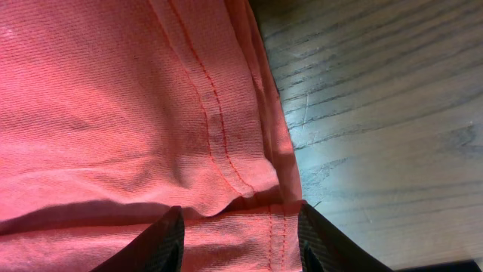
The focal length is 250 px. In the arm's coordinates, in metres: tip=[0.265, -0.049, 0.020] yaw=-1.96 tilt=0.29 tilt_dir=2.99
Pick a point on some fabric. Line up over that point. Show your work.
Fabric: pixel (143, 128)
Where the gripper would land: (236, 188)
Gap right in the picture ~ -0.034 m
Gap up in the picture ~ 0.032 m
Picture right, in the arm's axes = (cos(yaw), sin(yaw)) = (cos(-1.96), sin(-1.96)) = (-0.379, -0.925)
Picture up, in the arm's axes = (-sin(yaw), cos(yaw)) = (0.925, -0.379)
Move = gap right * picture right + gap up * picture up = -0.034 * (-0.379, -0.925) + 0.032 * (0.925, -0.379) = (0.042, 0.019) m
Target = tip + move = (0.265, -0.049) + (0.042, 0.019) = (0.307, -0.030) m
Length of the move = sqrt(0.042**2 + 0.019**2) = 0.046 m
Lined up before moving (within 0.02 m)? 0.046 >= 0.02, so no
